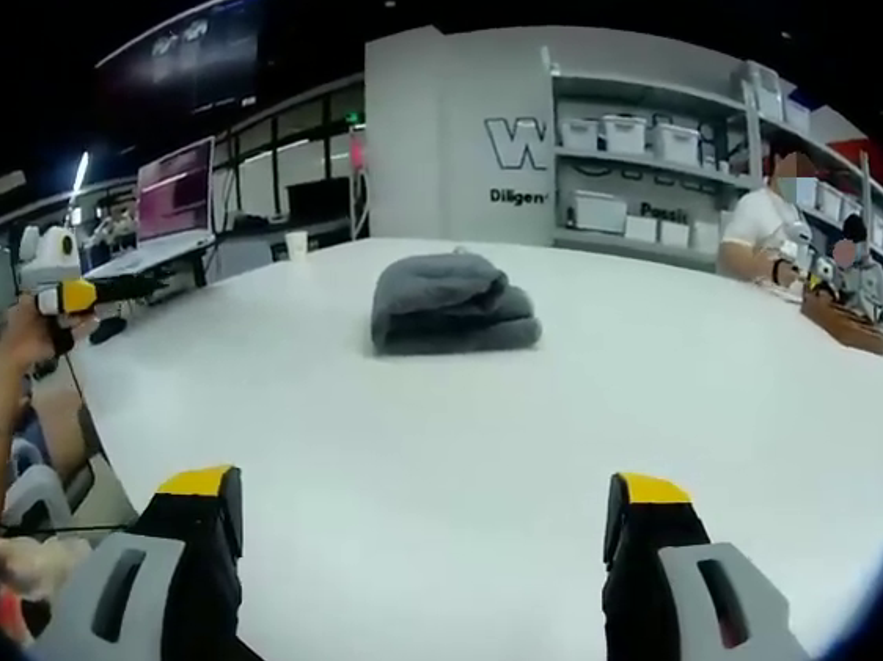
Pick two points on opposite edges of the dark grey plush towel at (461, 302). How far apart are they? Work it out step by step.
Actual span ≈ 18.6 cm
Opposite edges: (373, 306), (529, 299)
Apparent span = √((529 − 373)² + (306 − 299)²) = 156 px
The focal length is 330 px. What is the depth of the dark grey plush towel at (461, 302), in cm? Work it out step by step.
Depth = focal length × actual span ÷ apparent span = 330 × 18.6 ÷ 156 = 39.3 cm
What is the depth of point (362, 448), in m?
0.239
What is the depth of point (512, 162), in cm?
245.7
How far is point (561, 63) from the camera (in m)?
1.915
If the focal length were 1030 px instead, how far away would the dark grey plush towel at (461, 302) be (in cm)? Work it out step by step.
Depth = focal length × actual span ÷ apparent span = 1030 × 18.6 ÷ 156 = 122.8 cm
